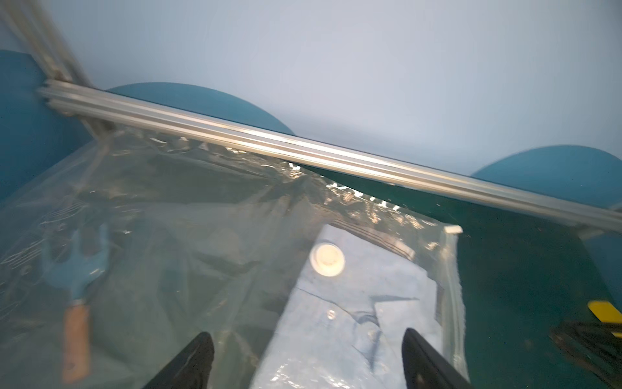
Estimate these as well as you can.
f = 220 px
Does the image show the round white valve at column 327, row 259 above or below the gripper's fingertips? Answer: The round white valve at column 327, row 259 appears above the gripper's fingertips in the image.
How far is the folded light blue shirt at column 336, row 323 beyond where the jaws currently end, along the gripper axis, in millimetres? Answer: 122 millimetres ahead.
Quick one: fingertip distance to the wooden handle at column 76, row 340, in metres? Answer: Roughly 0.352 metres.
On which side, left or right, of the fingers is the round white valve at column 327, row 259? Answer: For the round white valve at column 327, row 259, it's right.
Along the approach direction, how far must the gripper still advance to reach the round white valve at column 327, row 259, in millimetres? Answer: I'd say 189 millimetres.
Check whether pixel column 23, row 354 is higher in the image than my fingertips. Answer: No.
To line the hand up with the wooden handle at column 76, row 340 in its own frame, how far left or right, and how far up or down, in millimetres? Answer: You'd move 286 millimetres left and 180 millimetres down.
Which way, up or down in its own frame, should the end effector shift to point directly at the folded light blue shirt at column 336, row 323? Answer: It's down in the gripper's frame.
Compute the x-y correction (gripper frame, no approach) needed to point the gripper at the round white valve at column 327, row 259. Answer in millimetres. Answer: Shift 27 millimetres right and 137 millimetres down.
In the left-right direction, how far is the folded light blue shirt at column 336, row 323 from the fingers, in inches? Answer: Estimate: 1.4 inches right.
